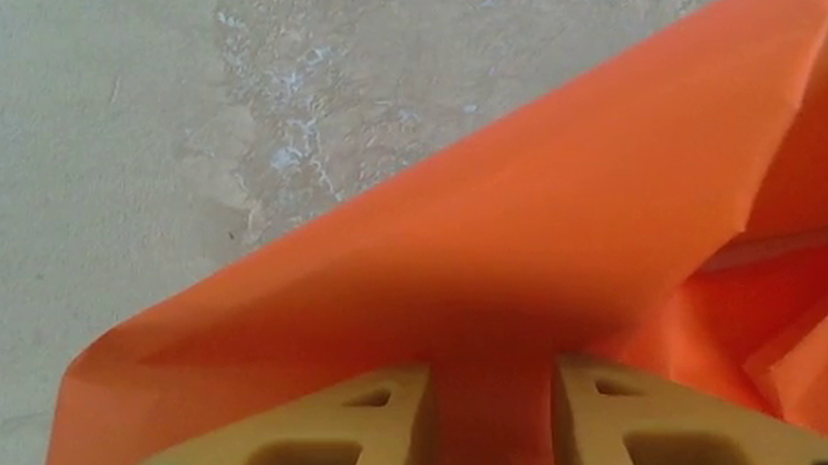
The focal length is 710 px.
fingertips to the smooth orange paper located at 698,215 under 7 cm? True or false?
True.
